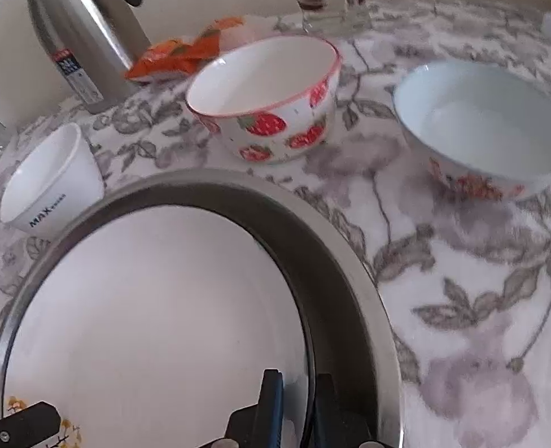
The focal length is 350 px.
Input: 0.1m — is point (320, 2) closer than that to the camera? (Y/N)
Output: N
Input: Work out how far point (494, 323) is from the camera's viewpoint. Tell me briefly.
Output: I'd estimate 0.15m.
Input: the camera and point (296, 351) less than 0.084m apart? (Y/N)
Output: N
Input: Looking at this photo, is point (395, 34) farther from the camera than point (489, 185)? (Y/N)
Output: Y
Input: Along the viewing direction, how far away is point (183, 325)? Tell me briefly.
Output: Depth: 0.16m.
